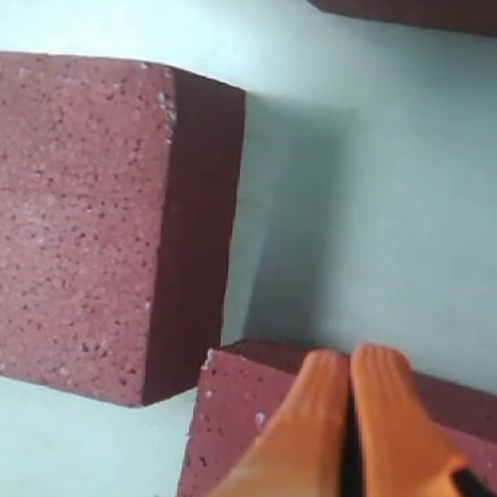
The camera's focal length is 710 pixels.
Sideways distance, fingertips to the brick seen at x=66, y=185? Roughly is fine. About 0.10 m to the left, I think.
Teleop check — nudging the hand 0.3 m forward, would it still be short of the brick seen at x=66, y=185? nope
